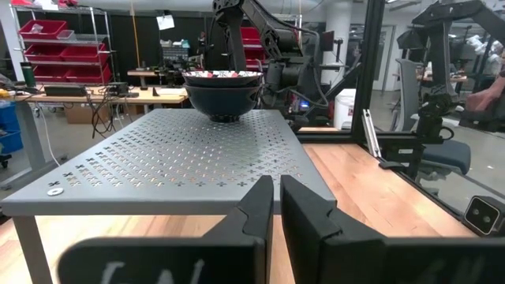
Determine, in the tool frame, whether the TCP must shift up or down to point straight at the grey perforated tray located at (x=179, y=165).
down
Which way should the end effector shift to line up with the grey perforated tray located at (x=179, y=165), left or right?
left
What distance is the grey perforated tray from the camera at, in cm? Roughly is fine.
~24cm
